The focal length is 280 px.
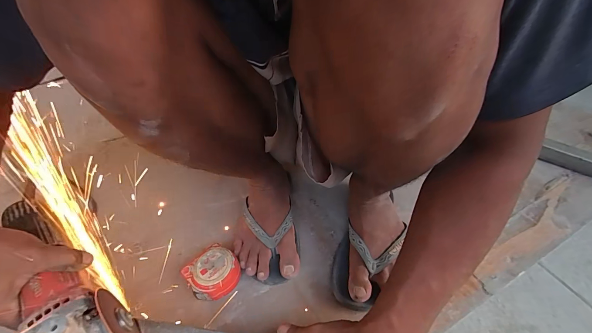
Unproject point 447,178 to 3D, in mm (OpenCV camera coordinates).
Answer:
(149, 12, 277)

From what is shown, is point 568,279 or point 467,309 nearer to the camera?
point 467,309

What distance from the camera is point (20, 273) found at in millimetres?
296

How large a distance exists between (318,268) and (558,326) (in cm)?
34.4

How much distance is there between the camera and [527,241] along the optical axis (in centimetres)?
47.5

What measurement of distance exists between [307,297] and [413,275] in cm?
19.9

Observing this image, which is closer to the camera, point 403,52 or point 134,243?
point 403,52

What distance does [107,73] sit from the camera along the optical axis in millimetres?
180

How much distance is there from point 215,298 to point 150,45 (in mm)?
359

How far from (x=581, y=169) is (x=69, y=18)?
2.656ft

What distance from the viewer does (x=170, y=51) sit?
0.658ft

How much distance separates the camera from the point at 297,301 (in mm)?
421

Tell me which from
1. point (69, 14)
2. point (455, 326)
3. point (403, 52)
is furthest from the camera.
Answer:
point (455, 326)

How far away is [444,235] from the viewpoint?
0.267m

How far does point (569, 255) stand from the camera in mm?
473

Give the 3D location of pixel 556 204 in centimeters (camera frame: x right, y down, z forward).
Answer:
(48.1, 7.0, 52.1)

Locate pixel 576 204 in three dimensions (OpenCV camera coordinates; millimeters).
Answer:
(516, 70, 519)

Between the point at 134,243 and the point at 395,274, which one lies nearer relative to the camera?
the point at 395,274

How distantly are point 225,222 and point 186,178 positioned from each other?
0.160 m

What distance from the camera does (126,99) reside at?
0.193 m

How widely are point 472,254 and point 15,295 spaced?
471 millimetres

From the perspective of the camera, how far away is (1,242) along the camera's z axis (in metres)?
0.292

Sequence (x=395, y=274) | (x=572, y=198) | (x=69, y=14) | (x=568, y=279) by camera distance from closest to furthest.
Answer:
1. (x=69, y=14)
2. (x=395, y=274)
3. (x=568, y=279)
4. (x=572, y=198)
